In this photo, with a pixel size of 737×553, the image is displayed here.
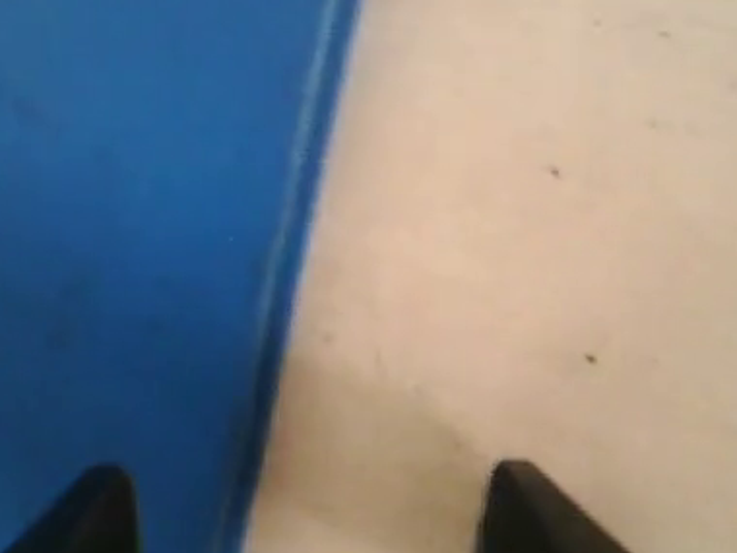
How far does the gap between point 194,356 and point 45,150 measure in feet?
0.14

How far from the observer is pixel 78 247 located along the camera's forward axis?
0.499 ft

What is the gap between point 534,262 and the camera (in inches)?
5.02

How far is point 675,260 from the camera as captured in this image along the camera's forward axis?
11.9cm

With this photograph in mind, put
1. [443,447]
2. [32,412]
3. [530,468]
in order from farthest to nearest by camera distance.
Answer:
[32,412]
[443,447]
[530,468]

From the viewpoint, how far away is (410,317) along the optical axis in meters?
0.14

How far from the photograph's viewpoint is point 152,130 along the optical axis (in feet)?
0.49

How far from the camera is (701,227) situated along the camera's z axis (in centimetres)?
11.8

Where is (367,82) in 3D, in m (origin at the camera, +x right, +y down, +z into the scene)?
(0.000, -0.028, 0.138)

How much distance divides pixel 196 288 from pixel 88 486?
0.04m

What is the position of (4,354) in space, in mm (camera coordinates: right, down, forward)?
(-62, 13, 160)

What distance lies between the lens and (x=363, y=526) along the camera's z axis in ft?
0.46

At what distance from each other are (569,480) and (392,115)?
2.18 inches

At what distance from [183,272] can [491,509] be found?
63mm

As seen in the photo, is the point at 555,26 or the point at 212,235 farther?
the point at 212,235

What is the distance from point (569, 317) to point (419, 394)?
2.4 centimetres

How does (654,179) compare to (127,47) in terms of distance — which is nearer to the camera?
(654,179)

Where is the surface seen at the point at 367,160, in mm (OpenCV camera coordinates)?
(0, -17, 139)

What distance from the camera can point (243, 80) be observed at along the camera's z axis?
0.14m

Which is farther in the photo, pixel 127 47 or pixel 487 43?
pixel 127 47

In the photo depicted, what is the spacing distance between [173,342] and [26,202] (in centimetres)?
3.5

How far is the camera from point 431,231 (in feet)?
0.44

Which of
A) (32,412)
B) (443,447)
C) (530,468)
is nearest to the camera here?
(530,468)
